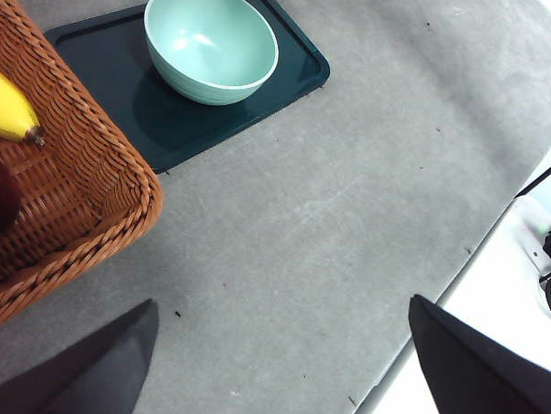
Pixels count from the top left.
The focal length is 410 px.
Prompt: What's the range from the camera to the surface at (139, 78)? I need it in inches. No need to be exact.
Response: 15 inches

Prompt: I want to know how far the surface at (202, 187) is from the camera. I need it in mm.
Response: 368 millimeters

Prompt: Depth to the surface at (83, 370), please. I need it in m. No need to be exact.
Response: 0.09 meters

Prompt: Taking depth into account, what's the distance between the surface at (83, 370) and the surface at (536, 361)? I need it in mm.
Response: 477 millimeters

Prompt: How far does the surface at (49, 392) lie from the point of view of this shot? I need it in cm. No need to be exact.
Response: 8 centimeters

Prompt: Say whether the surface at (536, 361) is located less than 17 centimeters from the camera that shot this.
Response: no

